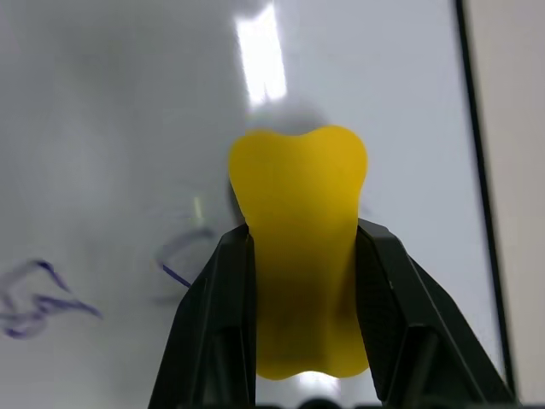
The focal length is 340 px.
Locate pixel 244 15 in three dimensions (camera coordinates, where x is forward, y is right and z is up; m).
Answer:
(0.098, -0.008, 0.056)

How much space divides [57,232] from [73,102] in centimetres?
3.9

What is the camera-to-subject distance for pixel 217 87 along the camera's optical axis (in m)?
0.101

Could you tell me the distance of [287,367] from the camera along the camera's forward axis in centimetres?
8.9

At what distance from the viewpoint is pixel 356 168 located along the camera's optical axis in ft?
0.283

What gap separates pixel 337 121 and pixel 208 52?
0.045 meters

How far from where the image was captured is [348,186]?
86 mm

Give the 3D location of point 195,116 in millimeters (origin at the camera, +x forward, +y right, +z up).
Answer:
(101, -23, 26)

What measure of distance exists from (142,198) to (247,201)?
0.037m

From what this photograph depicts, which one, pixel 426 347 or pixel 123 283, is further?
pixel 123 283

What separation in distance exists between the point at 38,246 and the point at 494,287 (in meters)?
0.154

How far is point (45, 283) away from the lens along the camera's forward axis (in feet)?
0.333

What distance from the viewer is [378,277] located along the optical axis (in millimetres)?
72

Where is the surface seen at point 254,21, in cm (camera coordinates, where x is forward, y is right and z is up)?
(9.9, -0.5, 5.4)

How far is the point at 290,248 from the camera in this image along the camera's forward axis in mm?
85

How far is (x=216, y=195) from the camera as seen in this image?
0.345 ft

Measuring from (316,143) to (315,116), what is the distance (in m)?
0.025

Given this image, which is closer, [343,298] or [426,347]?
[426,347]

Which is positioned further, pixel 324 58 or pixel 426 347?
pixel 324 58

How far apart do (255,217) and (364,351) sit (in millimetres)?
45

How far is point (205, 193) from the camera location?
0.104 m
